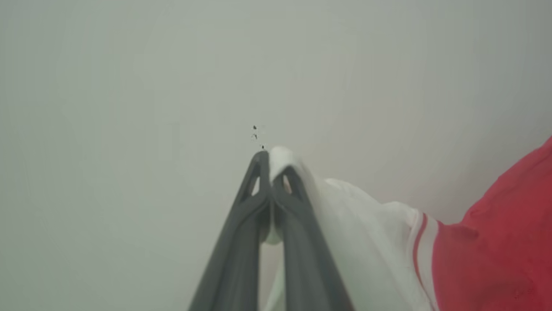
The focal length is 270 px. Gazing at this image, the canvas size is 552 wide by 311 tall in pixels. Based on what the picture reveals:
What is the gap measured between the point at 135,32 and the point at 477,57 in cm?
43.7

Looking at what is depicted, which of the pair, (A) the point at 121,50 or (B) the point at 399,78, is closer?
(A) the point at 121,50

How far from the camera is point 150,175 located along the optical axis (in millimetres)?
343

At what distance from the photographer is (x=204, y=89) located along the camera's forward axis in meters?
0.329

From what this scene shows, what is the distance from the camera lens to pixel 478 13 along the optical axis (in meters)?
0.325

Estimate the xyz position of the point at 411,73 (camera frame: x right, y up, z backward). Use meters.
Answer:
(0.182, 0.109, -0.346)

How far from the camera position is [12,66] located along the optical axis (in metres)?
0.312

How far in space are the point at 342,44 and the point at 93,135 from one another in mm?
328

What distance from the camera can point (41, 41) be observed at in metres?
0.310

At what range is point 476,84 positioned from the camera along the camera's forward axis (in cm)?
34.6

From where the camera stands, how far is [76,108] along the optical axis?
0.322 m

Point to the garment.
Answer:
[528, 258]

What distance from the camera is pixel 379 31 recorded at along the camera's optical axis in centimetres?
33.4

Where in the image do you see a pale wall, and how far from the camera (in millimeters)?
[98, 58], 316 millimeters

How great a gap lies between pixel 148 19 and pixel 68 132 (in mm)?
166

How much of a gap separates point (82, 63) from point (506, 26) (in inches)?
21.31

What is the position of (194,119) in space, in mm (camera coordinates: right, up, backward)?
(-99, 45, -333)
